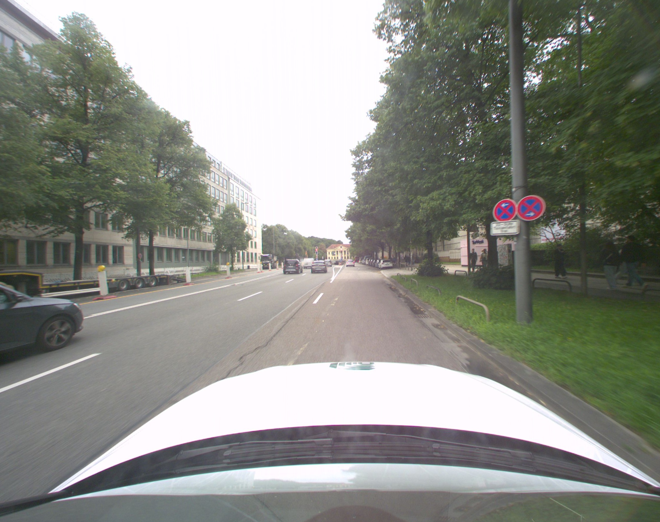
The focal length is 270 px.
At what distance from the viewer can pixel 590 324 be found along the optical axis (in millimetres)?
4393

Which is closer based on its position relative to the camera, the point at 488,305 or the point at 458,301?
the point at 488,305

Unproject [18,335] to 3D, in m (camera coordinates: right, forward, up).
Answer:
(-4.78, 4.57, -1.14)

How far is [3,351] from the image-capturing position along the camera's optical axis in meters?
4.44

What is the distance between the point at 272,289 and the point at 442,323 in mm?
10085

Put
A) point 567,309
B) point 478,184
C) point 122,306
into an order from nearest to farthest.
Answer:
point 567,309
point 478,184
point 122,306

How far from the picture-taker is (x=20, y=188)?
12.2m

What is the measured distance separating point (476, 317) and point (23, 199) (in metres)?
18.7

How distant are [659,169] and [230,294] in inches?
529

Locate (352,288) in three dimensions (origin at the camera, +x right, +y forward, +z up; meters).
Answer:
(1.22, 14.90, -1.46)

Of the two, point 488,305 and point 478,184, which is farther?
point 478,184

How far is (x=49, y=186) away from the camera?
1307 centimetres

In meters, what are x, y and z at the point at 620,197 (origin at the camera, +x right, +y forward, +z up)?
(4.44, 3.88, 0.95)

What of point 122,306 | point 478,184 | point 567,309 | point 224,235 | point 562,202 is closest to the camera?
point 567,309

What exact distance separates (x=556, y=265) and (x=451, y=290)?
26.1 ft

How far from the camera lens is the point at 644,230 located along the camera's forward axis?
13.6m

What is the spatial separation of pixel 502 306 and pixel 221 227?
1822 inches

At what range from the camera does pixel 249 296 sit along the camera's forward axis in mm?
12054

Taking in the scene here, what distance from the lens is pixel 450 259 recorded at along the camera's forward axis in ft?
158

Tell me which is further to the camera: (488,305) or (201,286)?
(201,286)

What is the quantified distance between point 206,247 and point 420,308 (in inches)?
1942

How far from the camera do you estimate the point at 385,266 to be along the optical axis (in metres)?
39.4

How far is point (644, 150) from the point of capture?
11.4 feet
